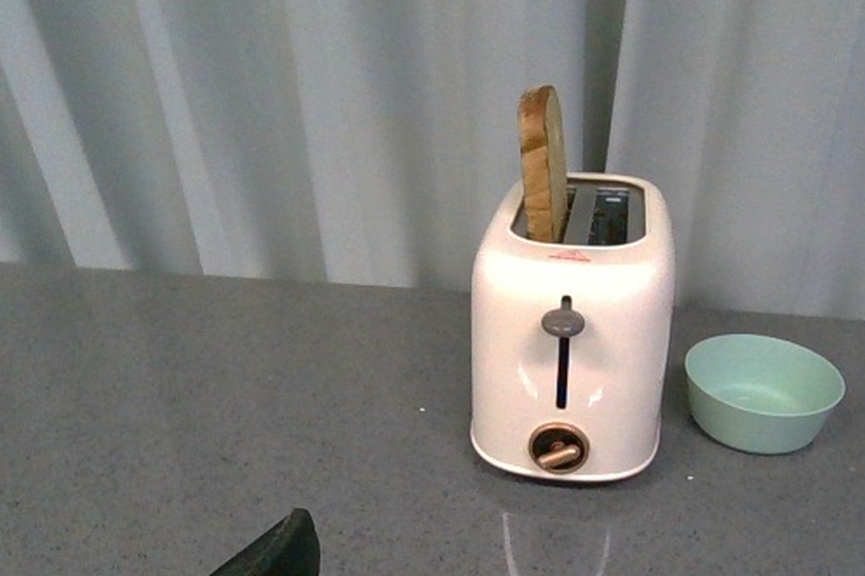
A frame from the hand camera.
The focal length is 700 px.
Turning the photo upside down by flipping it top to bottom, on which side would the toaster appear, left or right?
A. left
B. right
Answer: B
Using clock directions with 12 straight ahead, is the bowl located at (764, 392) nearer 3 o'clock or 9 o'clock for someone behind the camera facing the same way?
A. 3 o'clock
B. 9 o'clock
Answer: A
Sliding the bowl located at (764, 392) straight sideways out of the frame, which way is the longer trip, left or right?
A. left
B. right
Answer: A
